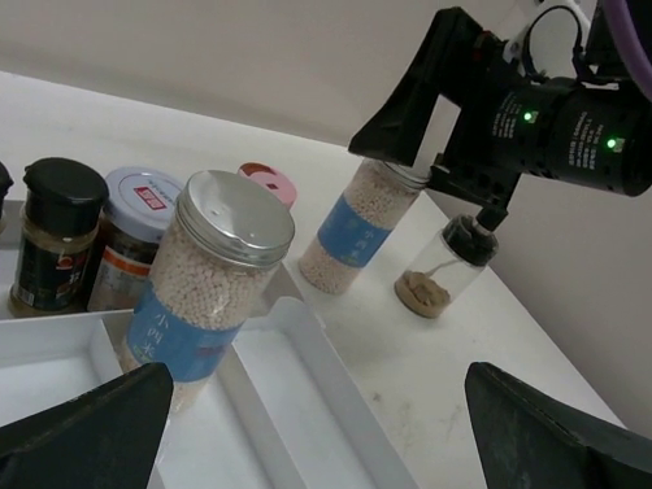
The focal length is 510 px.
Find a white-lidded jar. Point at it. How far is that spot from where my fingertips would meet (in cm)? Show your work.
Where the fingertips would meet: pixel (316, 374), depth ≈ 14.9 cm
White-lidded jar: pixel (230, 232), depth ≈ 22.9 cm
Ahead = object depth − fingertip depth = 22.9 − 14.9 = 8.0 cm
Right of the fingertips ≈ -4.1 cm
Down from the fingertips ≈ -5.5 cm
Total distance = √(ahead² + right² + down²) = √(8.0² + (-4.1)² + (-5.5)²) = 10.5 cm
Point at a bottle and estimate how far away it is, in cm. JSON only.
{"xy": [65, 191], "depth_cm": 26.3}
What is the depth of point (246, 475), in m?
0.325
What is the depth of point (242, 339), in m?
0.402
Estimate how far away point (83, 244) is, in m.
0.289
